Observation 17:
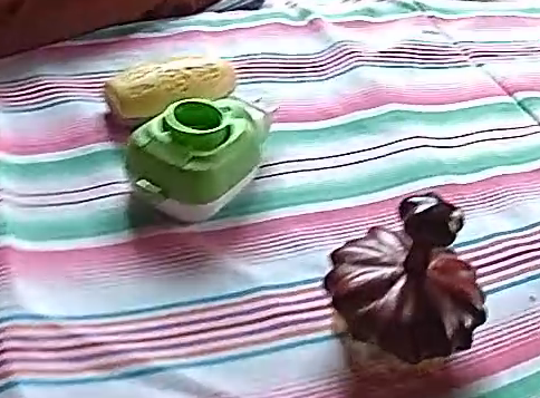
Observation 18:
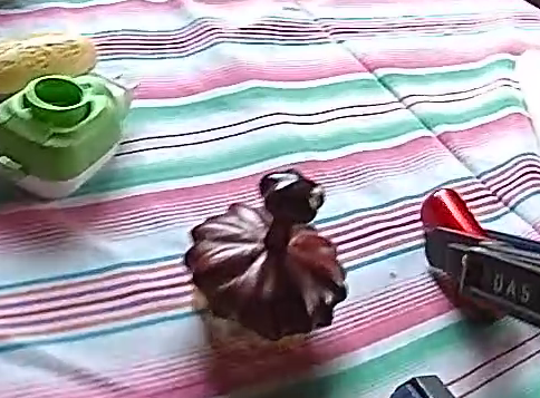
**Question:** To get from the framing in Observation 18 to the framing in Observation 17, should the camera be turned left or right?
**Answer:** left

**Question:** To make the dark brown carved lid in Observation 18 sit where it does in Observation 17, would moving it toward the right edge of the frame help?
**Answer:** yes

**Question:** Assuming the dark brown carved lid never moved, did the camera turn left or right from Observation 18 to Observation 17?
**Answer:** left

